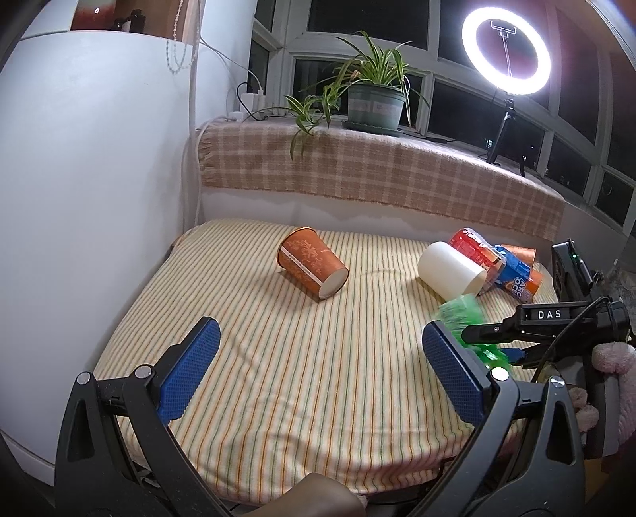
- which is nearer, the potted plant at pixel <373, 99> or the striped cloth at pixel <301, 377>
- I'd say the striped cloth.
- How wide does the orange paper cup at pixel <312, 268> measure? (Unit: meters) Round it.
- I'd say 0.06 m.
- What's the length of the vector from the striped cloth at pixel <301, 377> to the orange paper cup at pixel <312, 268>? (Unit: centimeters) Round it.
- Around 13 cm.
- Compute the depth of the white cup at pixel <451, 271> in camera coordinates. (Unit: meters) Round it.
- Its depth is about 0.31 m.
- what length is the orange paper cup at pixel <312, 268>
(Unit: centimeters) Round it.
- 10 cm end to end.
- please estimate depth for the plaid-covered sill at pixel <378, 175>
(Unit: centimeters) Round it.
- That's 45 cm.
